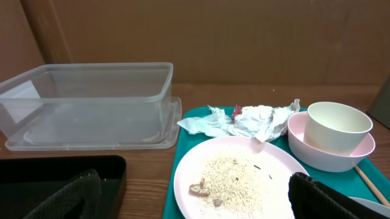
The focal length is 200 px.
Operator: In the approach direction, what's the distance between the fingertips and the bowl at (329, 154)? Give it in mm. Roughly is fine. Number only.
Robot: 143
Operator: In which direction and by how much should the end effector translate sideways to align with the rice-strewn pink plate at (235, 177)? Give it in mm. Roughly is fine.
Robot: right 58
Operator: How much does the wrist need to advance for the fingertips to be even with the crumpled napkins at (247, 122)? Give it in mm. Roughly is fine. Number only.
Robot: 246
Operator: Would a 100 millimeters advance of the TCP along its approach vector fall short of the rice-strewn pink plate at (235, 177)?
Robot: Yep.
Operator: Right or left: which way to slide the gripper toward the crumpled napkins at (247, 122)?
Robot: right
